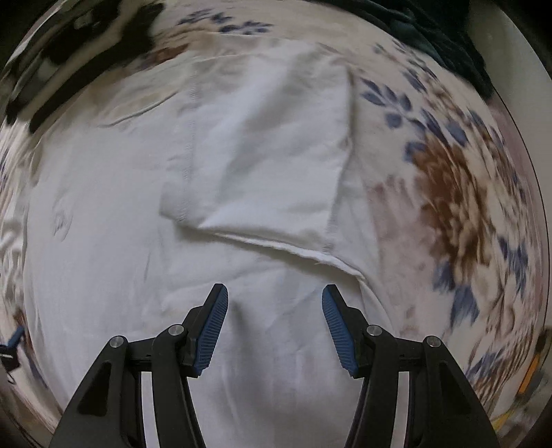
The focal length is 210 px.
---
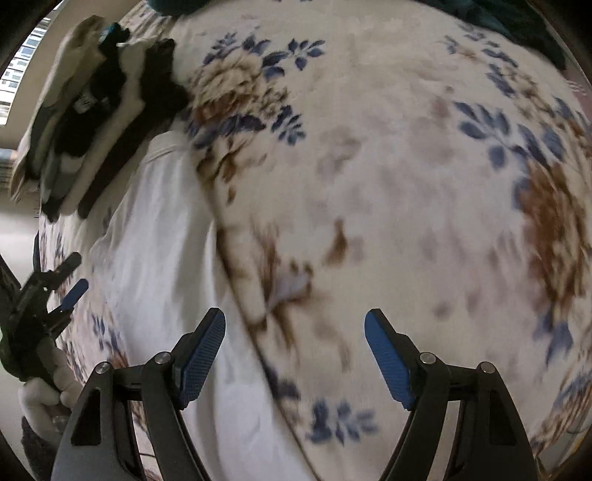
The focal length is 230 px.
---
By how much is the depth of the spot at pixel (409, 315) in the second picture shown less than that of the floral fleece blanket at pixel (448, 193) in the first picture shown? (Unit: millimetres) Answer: 40
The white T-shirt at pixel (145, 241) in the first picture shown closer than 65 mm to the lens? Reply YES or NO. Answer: NO.
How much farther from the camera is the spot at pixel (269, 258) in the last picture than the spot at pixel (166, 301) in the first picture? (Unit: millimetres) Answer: 37
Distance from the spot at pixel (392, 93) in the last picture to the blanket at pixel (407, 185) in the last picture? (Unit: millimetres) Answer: 98
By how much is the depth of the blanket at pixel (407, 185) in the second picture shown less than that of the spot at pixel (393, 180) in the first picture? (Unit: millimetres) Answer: 24
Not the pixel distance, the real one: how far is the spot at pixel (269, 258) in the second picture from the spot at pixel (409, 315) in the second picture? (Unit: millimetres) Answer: 117
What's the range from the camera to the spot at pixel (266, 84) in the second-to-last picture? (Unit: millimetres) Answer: 166
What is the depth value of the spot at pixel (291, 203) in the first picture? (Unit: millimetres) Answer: 157
